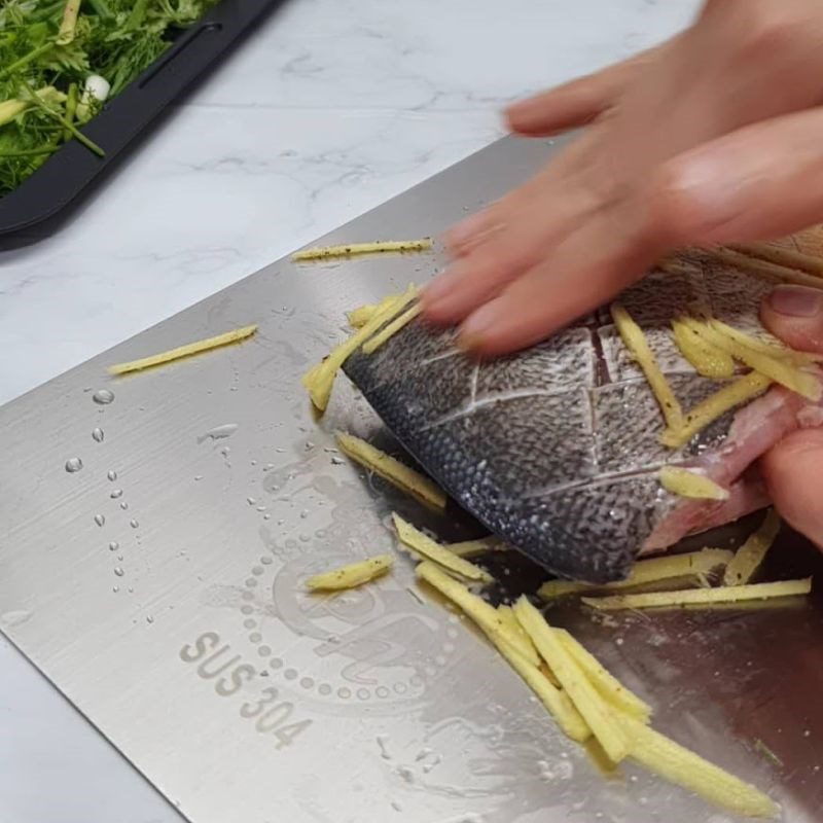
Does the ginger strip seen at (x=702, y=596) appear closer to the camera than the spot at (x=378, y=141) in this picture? Yes
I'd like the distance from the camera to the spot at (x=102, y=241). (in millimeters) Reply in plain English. The camera sees the spot at (x=102, y=241) at a depth of 711 mm.
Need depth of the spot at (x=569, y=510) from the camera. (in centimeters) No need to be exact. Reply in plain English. The camera is separated from the spot at (x=569, y=510) by 50 cm.
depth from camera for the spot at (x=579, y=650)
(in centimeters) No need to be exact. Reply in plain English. The z-distance from the camera to the spot at (x=579, y=650) is 51 cm.
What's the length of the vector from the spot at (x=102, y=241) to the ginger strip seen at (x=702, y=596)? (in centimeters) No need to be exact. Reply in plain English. The ginger strip seen at (x=702, y=596) lies at a distance from the spot at (x=102, y=241) of about 29 cm.
